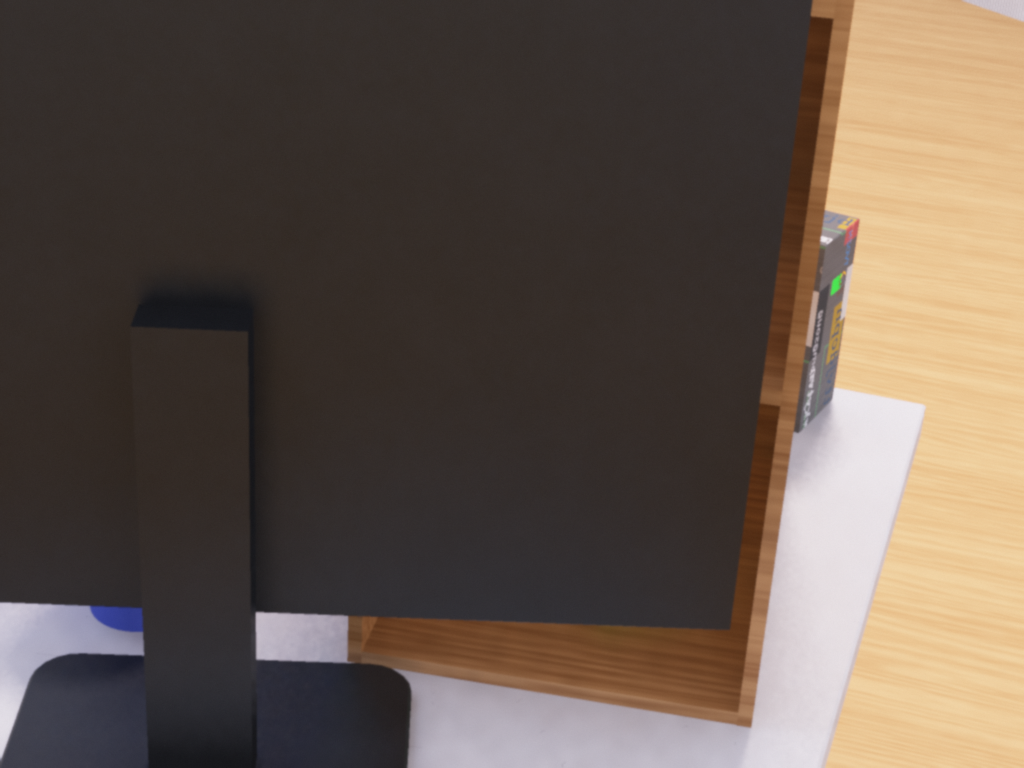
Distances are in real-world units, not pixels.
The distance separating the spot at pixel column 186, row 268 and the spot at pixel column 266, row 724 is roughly 292 millimetres.
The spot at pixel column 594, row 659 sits 1128 millimetres from the camera.
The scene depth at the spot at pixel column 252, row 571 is 956 millimetres.
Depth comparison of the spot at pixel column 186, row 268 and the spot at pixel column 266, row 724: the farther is the spot at pixel column 266, row 724.
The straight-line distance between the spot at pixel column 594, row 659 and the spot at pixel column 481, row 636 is 71 millimetres.
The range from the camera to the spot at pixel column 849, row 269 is 1409 millimetres.
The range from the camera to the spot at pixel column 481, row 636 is 1143 millimetres.
